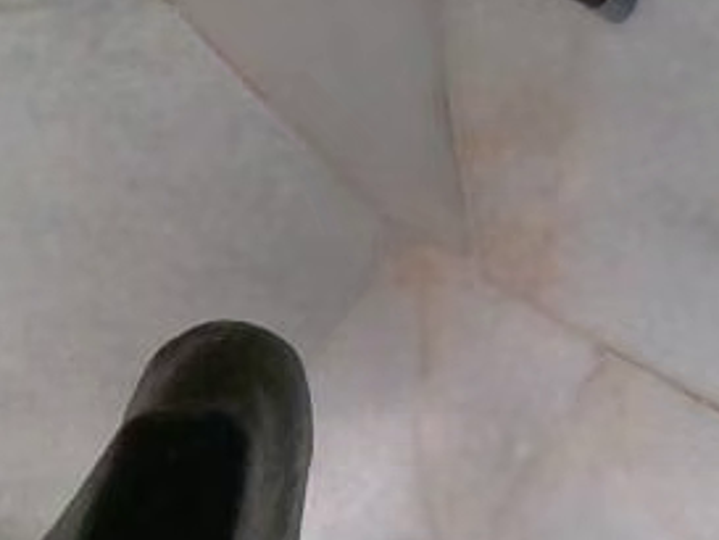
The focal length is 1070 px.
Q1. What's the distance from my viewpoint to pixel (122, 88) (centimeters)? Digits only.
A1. 68

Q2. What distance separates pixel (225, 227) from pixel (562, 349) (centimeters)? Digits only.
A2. 22

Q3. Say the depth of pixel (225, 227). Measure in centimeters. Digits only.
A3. 67

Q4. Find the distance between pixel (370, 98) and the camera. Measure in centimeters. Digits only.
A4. 67

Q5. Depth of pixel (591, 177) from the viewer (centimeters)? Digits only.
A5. 66

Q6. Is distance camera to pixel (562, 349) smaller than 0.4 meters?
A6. no

